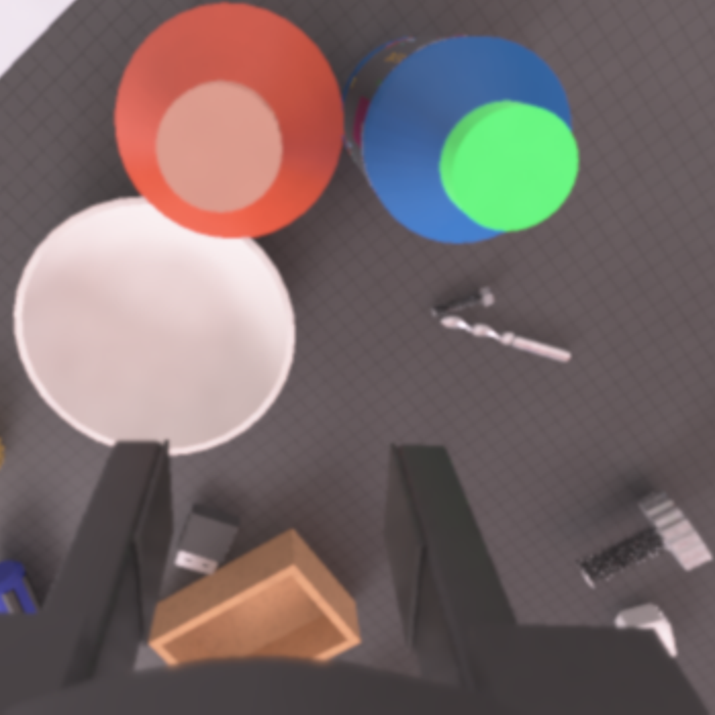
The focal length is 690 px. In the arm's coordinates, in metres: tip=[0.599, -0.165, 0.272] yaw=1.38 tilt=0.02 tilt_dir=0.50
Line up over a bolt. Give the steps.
Bolt: at (466, 301)
Spot straight below the gripper: (274, 202)
Gap right in the image ≈ 0.090 m
Gap up in the image ≈ -0.045 m
Image right, in the arm's axes = (cos(yaw), sin(yaw)) = (cos(1.38), sin(1.38)) = (0.190, 0.982)
Image up, in the arm's axes = (-sin(yaw), cos(yaw)) = (-0.982, 0.190)
Move = gap right * image right + gap up * image up = 0.090 * (0.190, 0.982) + (-0.045) * (-0.982, 0.190) = (0.061, 0.080) m
Goal = tip + move = (0.599, -0.165) + (0.061, 0.080) = (0.660, -0.085) m
Distance to move = sqrt(0.061^2 + 0.080^2) = 0.101 m
Lined up already (within 0.02 m)? 0.101 >= 0.02, so no
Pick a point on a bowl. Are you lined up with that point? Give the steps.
Bowl: at (152, 327)
Spot straight below the gripper: (274, 202)
Gap right in the image ≈ -0.059 m
Gap up in the image ≈ -0.060 m
Image right, in the arm's axes = (cos(yaw), sin(yaw)) = (cos(1.38), sin(1.38)) = (0.190, 0.982)
Image up, in the arm's axes = (-sin(yaw), cos(yaw)) = (-0.982, 0.190)
Move = gap right * image right + gap up * image up = -0.059 * (0.190, 0.982) + (-0.060) * (-0.982, 0.190) = (0.048, -0.069) m
Goal = tip + move = (0.599, -0.165) + (0.048, -0.069) = (0.647, -0.234) m
Distance to move = sqrt(0.048^2 + (-0.069)^2) = 0.084 m
Lined up (within 0.02 m)? 0.084 >= 0.02, so no
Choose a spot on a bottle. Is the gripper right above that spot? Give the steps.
Bottle: at (229, 123)
Spot straight below the gripper: (274, 202)
Gap right in the image ≈ -0.011 m
Gap up in the image ≈ 0.050 m
Image right, in the arm's axes = (cos(yaw), sin(yaw)) = (cos(1.38), sin(1.38)) = (0.190, 0.982)
Image up, in the arm's axes = (-sin(yaw), cos(yaw)) = (-0.982, 0.190)
Move = gap right * image right + gap up * image up = -0.011 * (0.190, 0.982) + 0.050 * (-0.982, 0.190) = (-0.051, -0.001) m
Goal = tip + move = (0.599, -0.165) + (-0.051, -0.001) = (0.548, -0.166) m
Distance to move = sqrt((-0.051)^2 + (-0.001)^2) = 0.051 m
Lined up (within 0.02 m)? 0.051 >= 0.02, so no
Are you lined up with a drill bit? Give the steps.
Drill bit: at (509, 338)
Spot straight below the gripper: (274, 202)
Gap right in the image ≈ 0.113 m
Gap up in the image ≈ -0.064 m
Image right, in the arm's axes = (cos(yaw), sin(yaw)) = (cos(1.38), sin(1.38)) = (0.190, 0.982)
Image up, in the arm's axes = (-sin(yaw), cos(yaw)) = (-0.982, 0.190)
Move = gap right * image right + gap up * image up = 0.113 * (0.190, 0.982) + (-0.064) * (-0.982, 0.190) = (0.084, 0.099) m
Goal = tip + move = (0.599, -0.165) + (0.084, 0.099) = (0.683, -0.066) m
Distance to move = sqrt(0.084^2 + 0.099^2) = 0.130 m
Lined up (within 0.02 m)? 0.130 >= 0.02, so no
